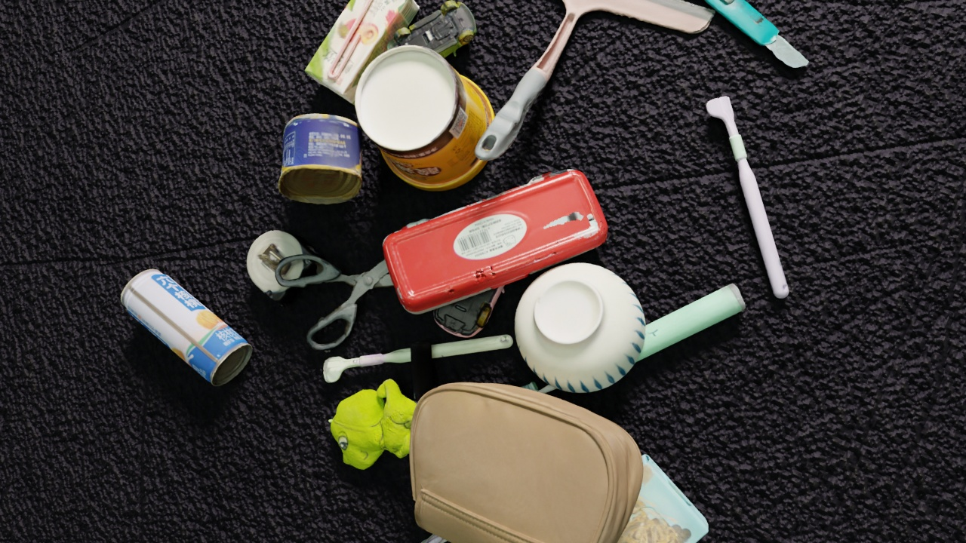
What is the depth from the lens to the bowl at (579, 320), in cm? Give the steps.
Edge pixels: (514, 328), (645, 328)
Physical size parallel to the image plane ≈ 11.5 cm
Size in pixels = 645 - 514 = 131 px
Focal length ≈ 690 px
Depth = focal length × physical size / size in pixels = 690 × 11.5 / 131 = 60.6 cm
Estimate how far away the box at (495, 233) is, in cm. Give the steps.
Edge pixels: (392, 280), (598, 201)
Physical size parallel to the image plane ≈ 20.2 cm
Size in pixels = √((598 - 392)² + (280 - 201)²) = 221 px
Depth = focal length × physical size / size in pixels = 690 × 20.2 / 221 = 63.1 cm
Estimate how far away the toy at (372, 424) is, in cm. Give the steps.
Edge pixels: (332, 436), (415, 402)
Physical size parallel to the image plane ≈ 8.6 cm
Size in pixels = √((415 - 332)² + (436 - 402)²) = 90 px
Depth = focal length × physical size / size in pixels = 690 × 8.6 / 90 = 65.9 cm
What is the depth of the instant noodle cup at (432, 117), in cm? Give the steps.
Edge pixels: (425, 47), (425, 190)
Physical size parallel to the image plane ≈ 13.3 cm
Size in pixels = 190 - 47 = 143 px
Depth = focal length × physical size / size in pixels = 690 × 13.3 / 143 = 64.2 cm
